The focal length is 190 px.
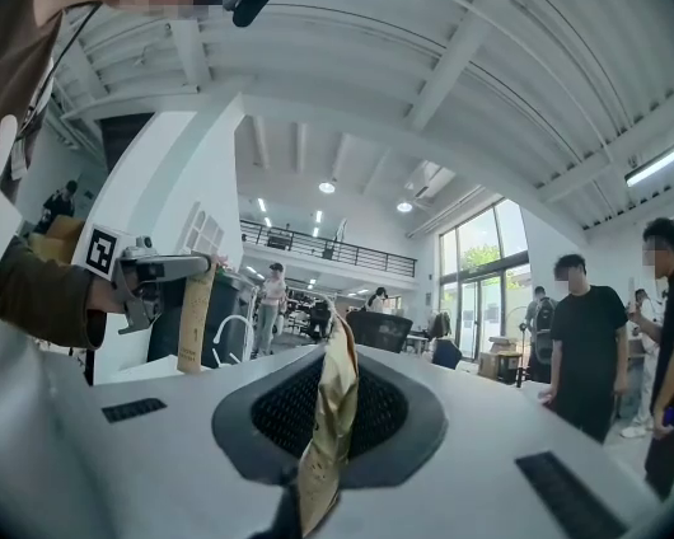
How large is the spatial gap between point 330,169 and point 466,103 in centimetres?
673.0

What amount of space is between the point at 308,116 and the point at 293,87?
0.295 meters

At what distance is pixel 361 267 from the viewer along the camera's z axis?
7.342 metres

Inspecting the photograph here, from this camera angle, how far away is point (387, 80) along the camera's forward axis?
1.053 metres

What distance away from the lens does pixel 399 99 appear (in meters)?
1.200

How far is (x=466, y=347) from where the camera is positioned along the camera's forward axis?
195.13 inches

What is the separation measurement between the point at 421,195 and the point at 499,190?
13.532 feet

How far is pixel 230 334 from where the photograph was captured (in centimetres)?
113.7

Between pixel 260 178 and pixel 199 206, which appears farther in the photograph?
pixel 260 178

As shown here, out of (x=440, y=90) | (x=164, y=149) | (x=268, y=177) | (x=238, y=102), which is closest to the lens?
(x=440, y=90)

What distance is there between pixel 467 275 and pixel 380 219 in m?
4.165

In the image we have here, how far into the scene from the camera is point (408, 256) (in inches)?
311.82

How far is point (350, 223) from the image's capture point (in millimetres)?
7750

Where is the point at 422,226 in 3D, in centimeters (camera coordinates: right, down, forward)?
(340.4, -163.8, 710.0)

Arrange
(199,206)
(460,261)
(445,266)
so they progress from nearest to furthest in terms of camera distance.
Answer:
(199,206) < (460,261) < (445,266)

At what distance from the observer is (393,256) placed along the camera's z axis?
307.34 inches

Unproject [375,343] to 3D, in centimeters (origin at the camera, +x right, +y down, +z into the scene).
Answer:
(26.4, 51.2, 127.6)

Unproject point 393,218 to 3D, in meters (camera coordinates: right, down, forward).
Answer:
(2.509, -2.245, 8.079)

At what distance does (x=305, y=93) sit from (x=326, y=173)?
667.8 cm

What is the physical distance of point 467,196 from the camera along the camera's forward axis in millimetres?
4895

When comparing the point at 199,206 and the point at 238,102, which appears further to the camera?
the point at 199,206

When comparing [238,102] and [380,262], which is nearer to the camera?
[238,102]

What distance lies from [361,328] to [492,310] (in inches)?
201.05
